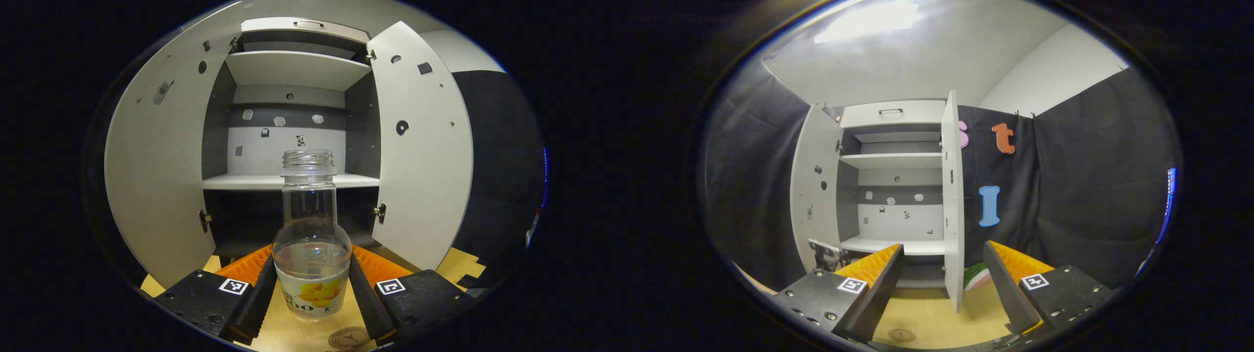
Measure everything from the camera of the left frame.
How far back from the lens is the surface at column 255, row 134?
55.2 cm, roughly.
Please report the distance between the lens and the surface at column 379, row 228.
Estimated at 37.8 cm.
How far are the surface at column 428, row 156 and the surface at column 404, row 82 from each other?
Looks like 21.7 cm.
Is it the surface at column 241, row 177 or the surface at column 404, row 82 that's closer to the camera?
The surface at column 404, row 82 sits closer.
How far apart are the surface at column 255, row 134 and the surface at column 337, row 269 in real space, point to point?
Around 57.9 cm, point to point.
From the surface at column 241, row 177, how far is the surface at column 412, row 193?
I'd say 43.6 cm.
